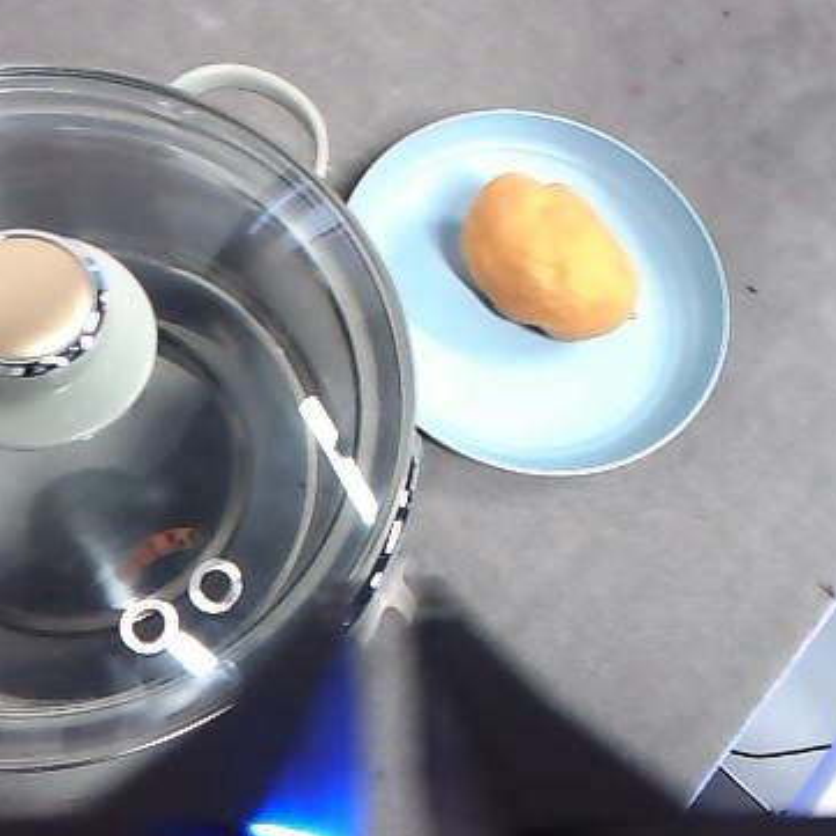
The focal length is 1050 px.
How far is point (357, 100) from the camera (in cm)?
56.9
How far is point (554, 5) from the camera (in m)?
0.62
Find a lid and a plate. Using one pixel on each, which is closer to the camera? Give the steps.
Lid: at (22, 383), depth ≈ 29.5 cm
Plate: at (515, 399), depth ≈ 51.6 cm
Compare the depths: 29.5 < 51.6
Answer: lid
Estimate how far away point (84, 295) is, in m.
0.30
